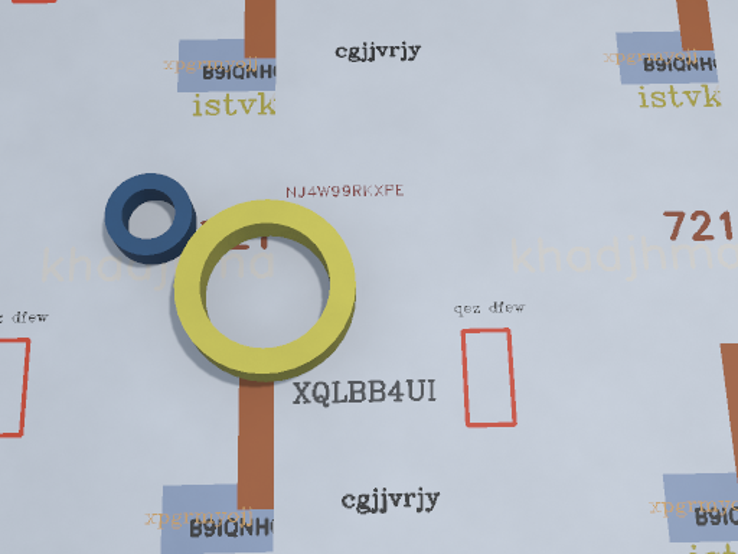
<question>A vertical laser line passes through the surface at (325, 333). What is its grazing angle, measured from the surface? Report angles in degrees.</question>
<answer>90 deg.</answer>
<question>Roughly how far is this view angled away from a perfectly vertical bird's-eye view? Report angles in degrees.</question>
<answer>17 deg.</answer>
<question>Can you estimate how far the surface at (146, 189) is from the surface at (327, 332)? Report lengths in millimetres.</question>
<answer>143 millimeters.</answer>
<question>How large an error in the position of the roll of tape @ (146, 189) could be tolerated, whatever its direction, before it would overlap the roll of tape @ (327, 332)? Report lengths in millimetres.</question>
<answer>6 millimeters.</answer>
